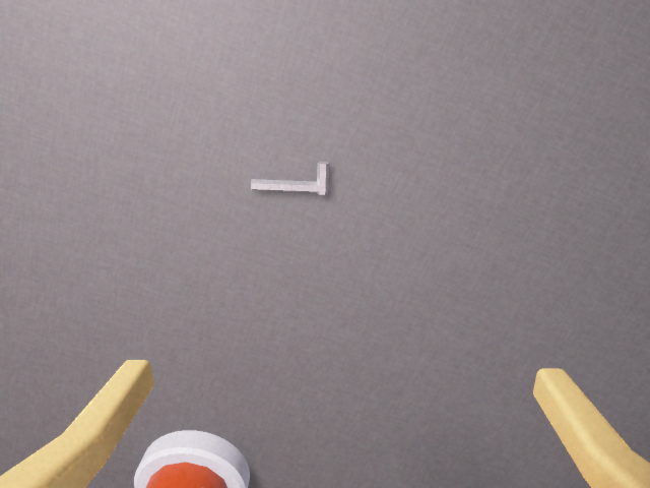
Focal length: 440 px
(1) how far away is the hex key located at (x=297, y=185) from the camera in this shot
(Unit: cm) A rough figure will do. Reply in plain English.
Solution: 27 cm or so.
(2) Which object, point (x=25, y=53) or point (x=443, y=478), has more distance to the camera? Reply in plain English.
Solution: That would be point (x=443, y=478).
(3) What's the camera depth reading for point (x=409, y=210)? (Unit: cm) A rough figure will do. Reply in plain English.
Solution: 28 cm.
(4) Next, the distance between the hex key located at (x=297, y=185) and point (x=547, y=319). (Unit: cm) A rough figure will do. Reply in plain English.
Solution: They're about 20 cm apart.
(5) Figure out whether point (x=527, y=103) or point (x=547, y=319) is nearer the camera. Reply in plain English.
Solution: Point (x=527, y=103).
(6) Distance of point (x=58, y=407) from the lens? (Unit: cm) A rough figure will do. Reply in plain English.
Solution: Close to 35 cm.
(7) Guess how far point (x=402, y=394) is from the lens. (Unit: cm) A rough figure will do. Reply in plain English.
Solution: About 34 cm from the camera.
